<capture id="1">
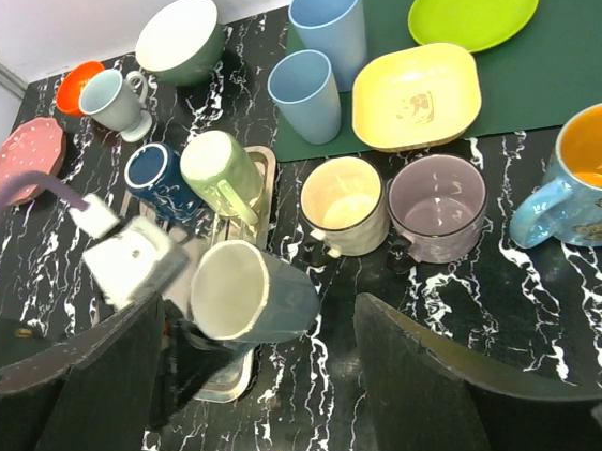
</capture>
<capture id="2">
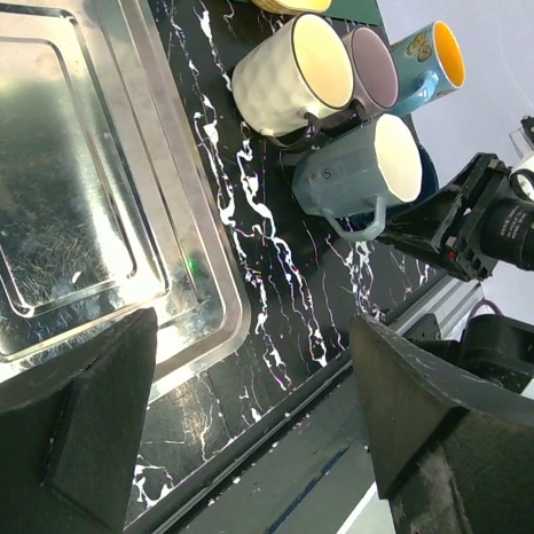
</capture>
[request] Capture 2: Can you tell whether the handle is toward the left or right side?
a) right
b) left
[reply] a) right
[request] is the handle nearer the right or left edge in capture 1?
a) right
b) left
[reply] a) right
